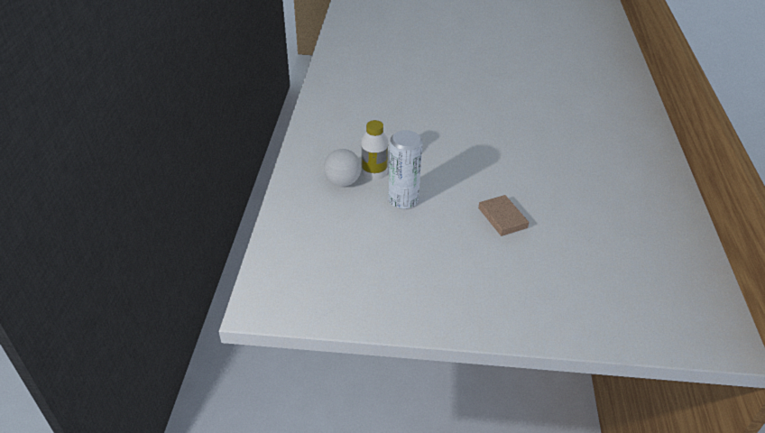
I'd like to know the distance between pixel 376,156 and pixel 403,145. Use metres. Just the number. 0.12
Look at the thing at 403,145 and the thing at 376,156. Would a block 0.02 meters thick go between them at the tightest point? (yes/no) yes
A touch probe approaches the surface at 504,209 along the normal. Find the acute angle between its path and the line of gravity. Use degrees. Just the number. 0
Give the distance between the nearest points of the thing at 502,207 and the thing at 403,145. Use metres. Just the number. 0.11
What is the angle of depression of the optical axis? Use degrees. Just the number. 42
